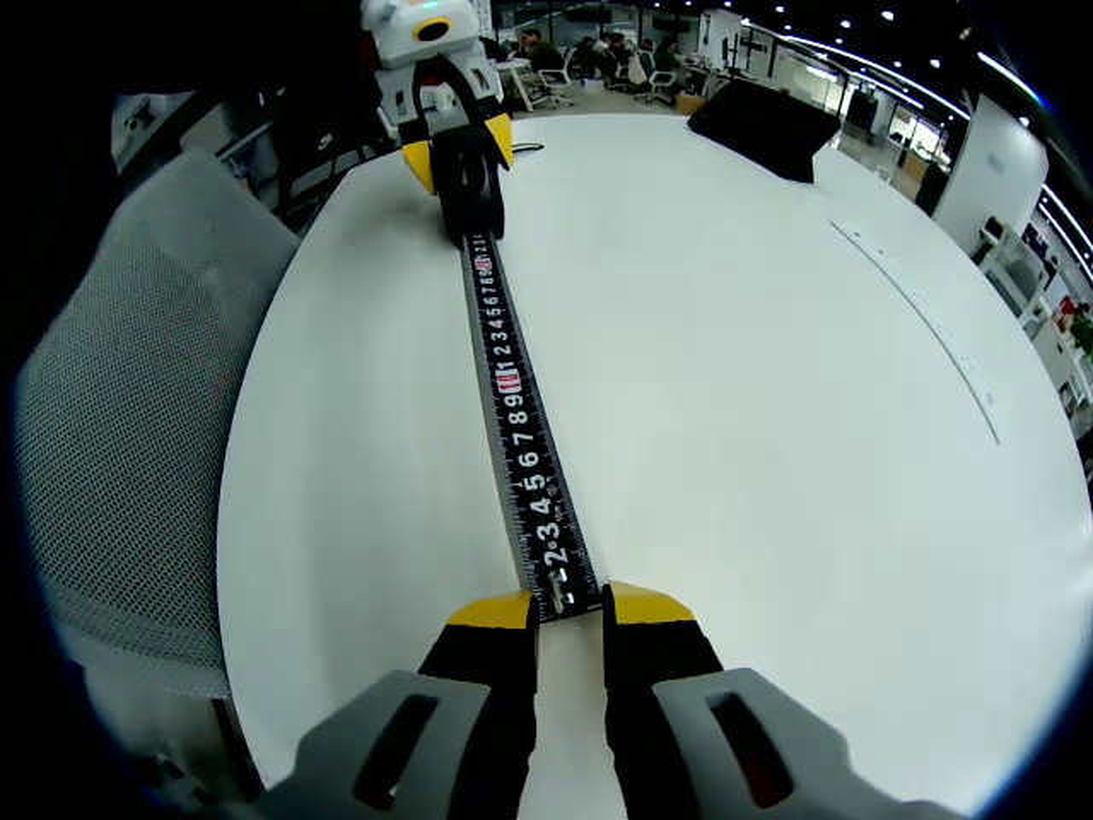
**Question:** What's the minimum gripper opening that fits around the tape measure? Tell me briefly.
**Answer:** Somewhere near 2.6 cm.

